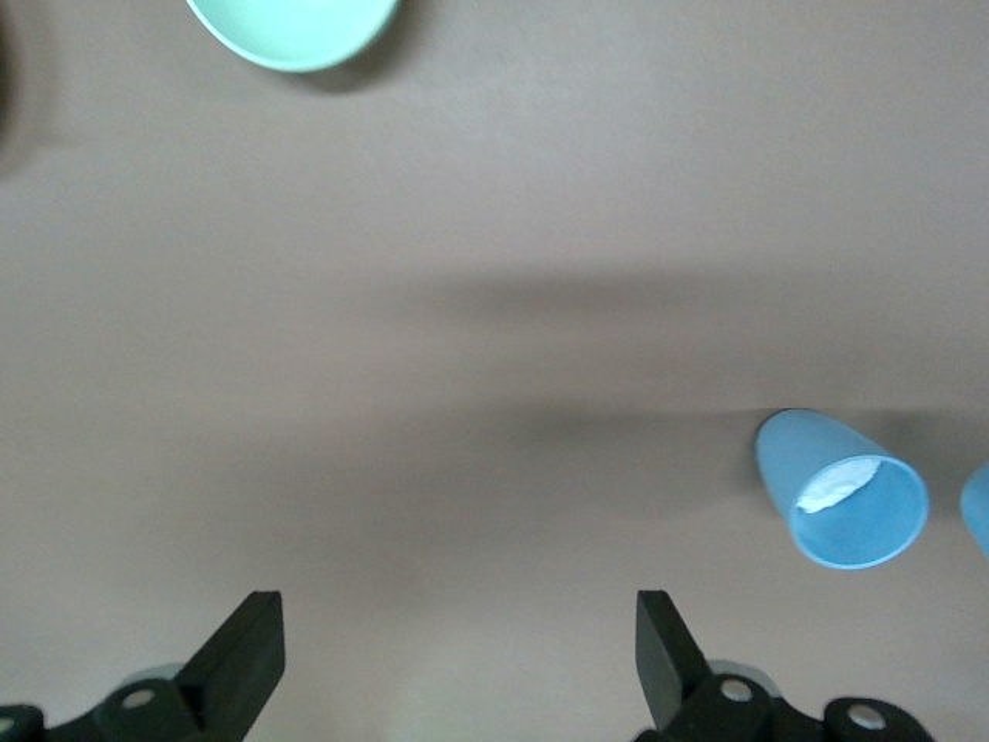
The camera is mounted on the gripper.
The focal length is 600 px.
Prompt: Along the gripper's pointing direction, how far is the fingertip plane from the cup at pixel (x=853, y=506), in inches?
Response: 9.1

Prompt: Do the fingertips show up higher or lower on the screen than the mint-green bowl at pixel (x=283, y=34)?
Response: lower

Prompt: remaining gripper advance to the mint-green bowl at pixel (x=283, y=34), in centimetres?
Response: 22.2

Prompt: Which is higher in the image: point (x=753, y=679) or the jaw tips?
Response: the jaw tips

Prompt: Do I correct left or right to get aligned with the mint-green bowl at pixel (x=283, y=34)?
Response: left

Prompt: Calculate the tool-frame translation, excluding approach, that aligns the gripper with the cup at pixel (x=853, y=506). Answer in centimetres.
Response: right 24.7, then down 4.4

